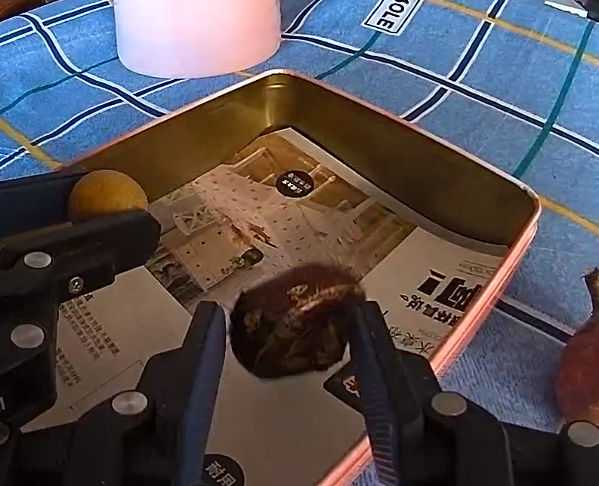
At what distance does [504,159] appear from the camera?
25.6cm

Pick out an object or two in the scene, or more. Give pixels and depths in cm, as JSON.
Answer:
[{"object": "paper-lined metal tray", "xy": [437, 148], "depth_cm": 18.8}]

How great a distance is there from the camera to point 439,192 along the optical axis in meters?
0.202

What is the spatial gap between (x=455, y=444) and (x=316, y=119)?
0.194 metres

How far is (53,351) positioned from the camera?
0.082 metres

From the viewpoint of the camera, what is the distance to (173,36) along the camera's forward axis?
0.295 m

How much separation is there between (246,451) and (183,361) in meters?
0.066

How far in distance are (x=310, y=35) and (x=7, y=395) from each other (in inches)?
14.37

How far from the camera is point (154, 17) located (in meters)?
0.288

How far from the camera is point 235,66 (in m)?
0.322

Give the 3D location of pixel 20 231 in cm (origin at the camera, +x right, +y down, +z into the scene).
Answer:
(-9.2, -0.2, 13.4)

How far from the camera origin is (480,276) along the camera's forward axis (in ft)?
0.603

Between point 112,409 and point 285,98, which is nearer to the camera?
point 112,409

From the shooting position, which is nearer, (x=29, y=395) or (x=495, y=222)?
(x=29, y=395)

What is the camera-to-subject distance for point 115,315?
0.172 metres

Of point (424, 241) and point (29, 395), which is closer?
point (29, 395)

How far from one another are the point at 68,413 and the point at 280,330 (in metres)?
0.091

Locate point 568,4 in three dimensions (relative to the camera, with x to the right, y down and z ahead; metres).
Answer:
(1.230, -1.031, 1.627)
